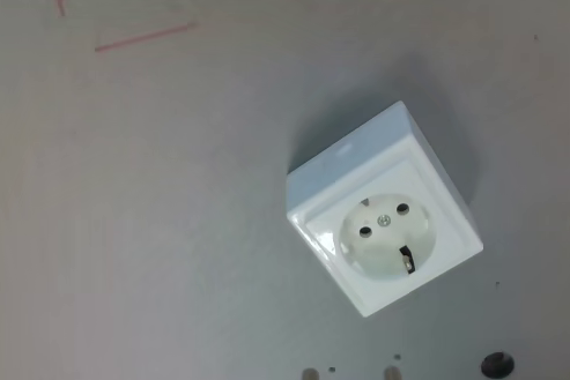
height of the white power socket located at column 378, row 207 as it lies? 2.1 in
